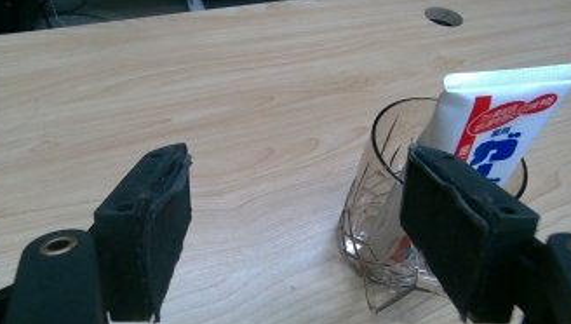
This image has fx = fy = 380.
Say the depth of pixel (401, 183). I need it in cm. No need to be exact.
18

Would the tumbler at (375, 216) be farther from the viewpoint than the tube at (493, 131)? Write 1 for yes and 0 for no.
1

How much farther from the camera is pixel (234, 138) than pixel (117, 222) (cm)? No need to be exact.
25

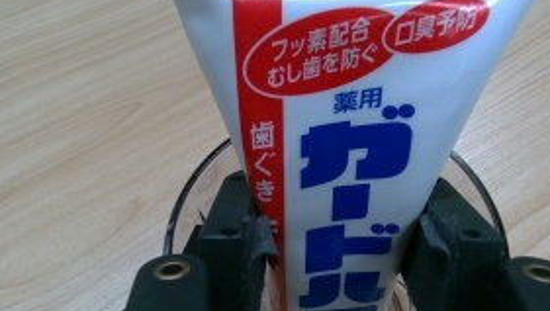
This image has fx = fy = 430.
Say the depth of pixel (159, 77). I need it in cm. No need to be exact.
27

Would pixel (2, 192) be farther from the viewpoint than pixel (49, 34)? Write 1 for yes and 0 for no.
0

